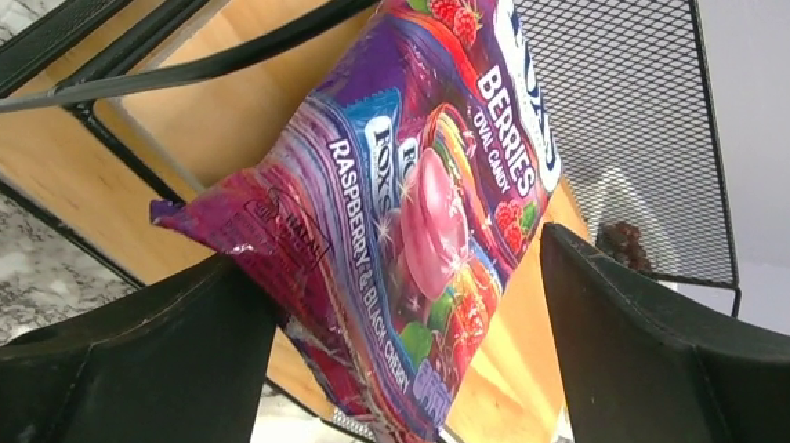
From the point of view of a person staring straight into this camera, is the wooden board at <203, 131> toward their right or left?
right
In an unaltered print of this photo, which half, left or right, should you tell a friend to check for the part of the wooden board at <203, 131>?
left
